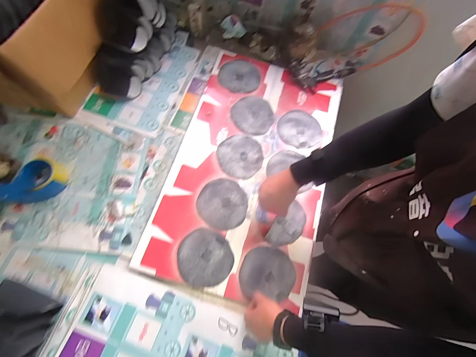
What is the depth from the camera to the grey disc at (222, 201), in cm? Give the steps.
Opposite edges: (221, 178), (221, 230)
Real size across the line of sight ≈ 15.4 cm
Size in pixels = 230 - 178 = 52 px
Focal length ≈ 220 px
Depth = focal length * real size / size in pixels = 220 * 15.4 / 52 = 65.2 cm
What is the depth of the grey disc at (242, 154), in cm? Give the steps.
Opposite edges: (216, 157), (263, 157)
Real size across the line of sight ≈ 14.8 cm
Size in pixels = 263 - 216 = 47 px
Depth = focal length * real size / size in pixels = 220 * 14.8 / 47 = 69.3 cm
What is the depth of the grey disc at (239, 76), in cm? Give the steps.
Opposite edges: (217, 76), (261, 76)
Real size across the line of sight ≈ 15.6 cm
Size in pixels = 261 - 217 = 44 px
Depth = focal length * real size / size in pixels = 220 * 15.6 / 44 = 78.0 cm
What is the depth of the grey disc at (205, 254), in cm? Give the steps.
Opposite edges: (203, 227), (203, 288)
Real size across the line of sight ≈ 16.3 cm
Size in pixels = 288 - 227 = 61 px
Depth = focal length * real size / size in pixels = 220 * 16.3 / 61 = 58.8 cm
